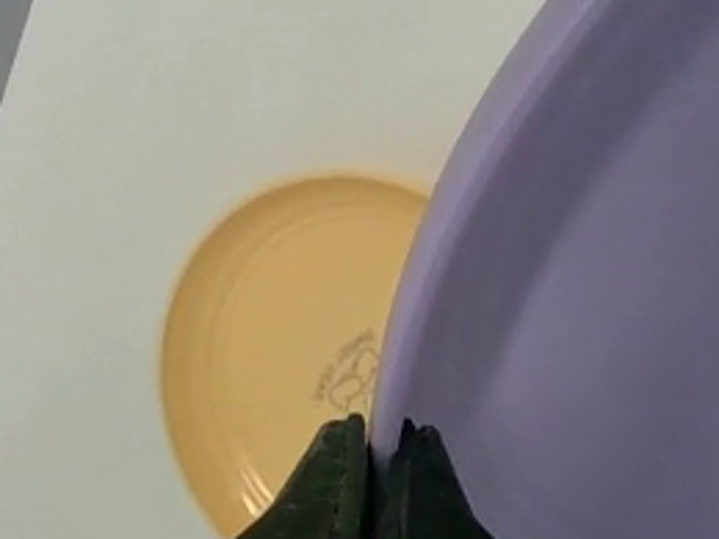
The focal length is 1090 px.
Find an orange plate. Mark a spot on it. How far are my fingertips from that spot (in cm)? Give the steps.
Where the fingertips would meet: at (389, 451), depth ≈ 14.9 cm
Orange plate: at (283, 294), depth ≈ 49.5 cm
Forward = object depth - fingertip depth = 49.5 - 14.9 = 34.6 cm
Right of the fingertips ≈ -6.4 cm
Down from the fingertips ≈ -2.9 cm
Distance = sqrt(forward^2 + right^2 + down^2) = sqrt(34.6^2 + (-6.4)^2 + (-2.9)^2) = 35.3 cm
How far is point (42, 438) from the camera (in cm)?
57.2
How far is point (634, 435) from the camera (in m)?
0.18
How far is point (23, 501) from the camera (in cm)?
58.5
